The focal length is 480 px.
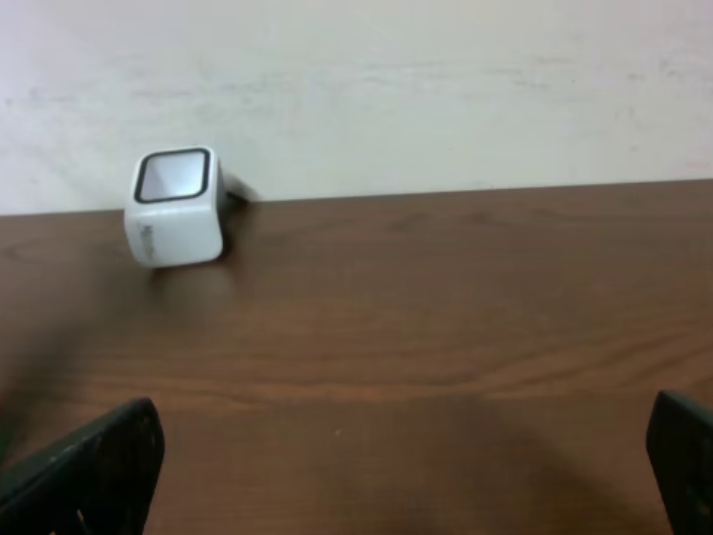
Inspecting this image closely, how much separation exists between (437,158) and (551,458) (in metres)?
0.40

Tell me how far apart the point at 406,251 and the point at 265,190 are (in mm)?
228

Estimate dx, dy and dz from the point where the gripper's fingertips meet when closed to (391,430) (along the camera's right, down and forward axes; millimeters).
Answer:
(14, 65, 199)

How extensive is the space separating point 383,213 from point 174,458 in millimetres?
349

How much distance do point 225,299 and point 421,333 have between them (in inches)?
7.22

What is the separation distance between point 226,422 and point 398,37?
16.42 inches

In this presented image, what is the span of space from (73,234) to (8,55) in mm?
202

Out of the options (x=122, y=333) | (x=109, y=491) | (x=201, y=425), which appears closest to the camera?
(x=109, y=491)

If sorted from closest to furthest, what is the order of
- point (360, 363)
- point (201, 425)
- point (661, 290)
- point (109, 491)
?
point (109, 491) → point (201, 425) → point (360, 363) → point (661, 290)

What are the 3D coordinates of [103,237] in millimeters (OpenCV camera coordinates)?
(-293, -36, 585)

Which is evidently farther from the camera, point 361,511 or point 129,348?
point 129,348

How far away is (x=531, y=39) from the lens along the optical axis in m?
0.50

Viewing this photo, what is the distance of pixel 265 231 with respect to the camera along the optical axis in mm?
552

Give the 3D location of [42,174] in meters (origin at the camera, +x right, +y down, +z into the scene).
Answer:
(-0.387, -0.115, 0.627)

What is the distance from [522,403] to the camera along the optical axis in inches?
11.70

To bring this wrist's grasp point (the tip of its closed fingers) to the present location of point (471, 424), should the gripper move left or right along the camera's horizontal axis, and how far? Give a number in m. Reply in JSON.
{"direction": "right", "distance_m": 0.063}

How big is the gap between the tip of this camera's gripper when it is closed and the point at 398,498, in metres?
0.18

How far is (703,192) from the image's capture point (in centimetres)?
52.6

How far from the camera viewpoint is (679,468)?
3.20 inches

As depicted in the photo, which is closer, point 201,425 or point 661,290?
point 201,425

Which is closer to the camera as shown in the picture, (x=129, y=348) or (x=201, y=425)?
(x=201, y=425)

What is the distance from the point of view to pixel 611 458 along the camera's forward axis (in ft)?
0.84

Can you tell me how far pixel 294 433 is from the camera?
302 mm

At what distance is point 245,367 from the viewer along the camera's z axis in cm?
36.0

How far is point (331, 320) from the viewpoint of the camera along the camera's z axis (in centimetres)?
39.7

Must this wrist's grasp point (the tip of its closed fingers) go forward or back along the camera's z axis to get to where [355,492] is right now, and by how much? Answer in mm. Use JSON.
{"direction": "forward", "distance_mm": 166}

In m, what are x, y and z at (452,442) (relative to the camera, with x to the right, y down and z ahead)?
(0.057, 0.103, 0.280)
